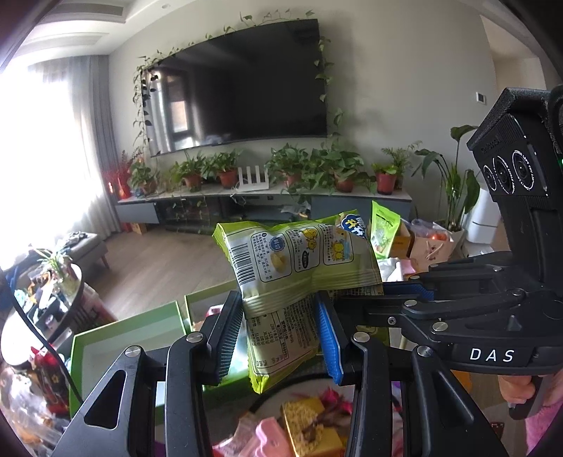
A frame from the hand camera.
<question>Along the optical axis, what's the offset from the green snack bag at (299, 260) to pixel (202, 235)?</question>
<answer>by 68.1 inches</answer>
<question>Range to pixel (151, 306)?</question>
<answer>Roughly 44.9 inches from the viewpoint.</answer>
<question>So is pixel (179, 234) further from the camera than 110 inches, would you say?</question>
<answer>no</answer>
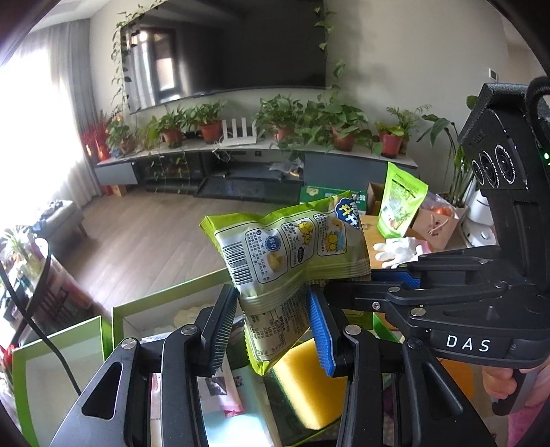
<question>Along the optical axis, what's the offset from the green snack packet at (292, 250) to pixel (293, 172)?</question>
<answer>by 48.3 inches</answer>
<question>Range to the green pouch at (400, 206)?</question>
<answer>Roughly 19.1 inches from the viewpoint.</answer>
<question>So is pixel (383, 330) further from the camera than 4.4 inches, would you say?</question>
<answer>yes</answer>
